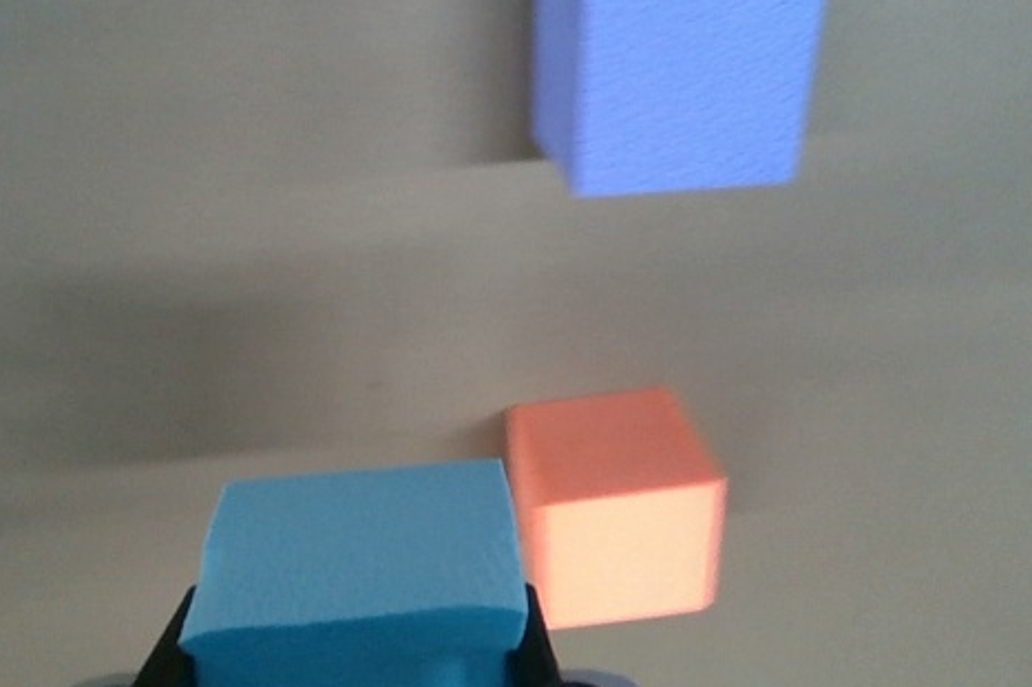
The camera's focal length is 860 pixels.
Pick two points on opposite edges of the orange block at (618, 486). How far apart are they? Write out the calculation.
True size ≈ 8.2 cm
Opposite edges: (607, 396), (636, 619)
Size in pixels = √((636 - 607)² + (619 - 396)²) = 225 px
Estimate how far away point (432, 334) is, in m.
0.312
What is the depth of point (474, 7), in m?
0.259
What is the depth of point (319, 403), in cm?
32.2
